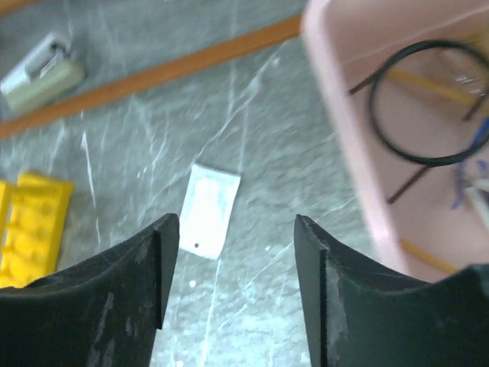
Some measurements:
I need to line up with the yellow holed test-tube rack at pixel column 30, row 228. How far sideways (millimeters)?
Left by 276 mm
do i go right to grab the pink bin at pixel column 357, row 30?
Yes
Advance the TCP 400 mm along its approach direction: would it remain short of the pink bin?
No
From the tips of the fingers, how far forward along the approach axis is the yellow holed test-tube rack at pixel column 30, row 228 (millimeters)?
Roughly 143 mm
